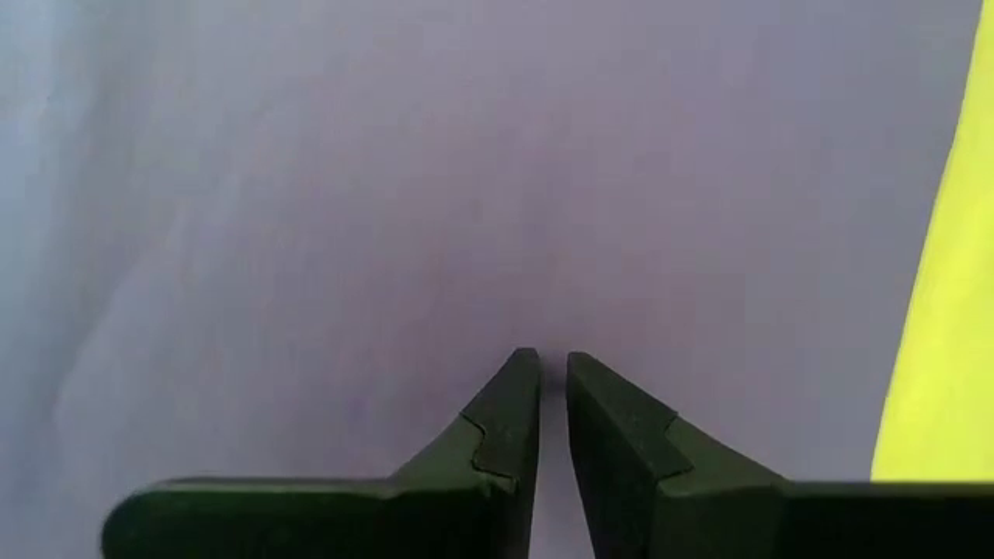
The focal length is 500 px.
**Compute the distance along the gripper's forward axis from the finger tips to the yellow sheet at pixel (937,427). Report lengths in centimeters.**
~2.0 cm

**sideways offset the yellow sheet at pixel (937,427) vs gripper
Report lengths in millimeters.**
right: 111 mm

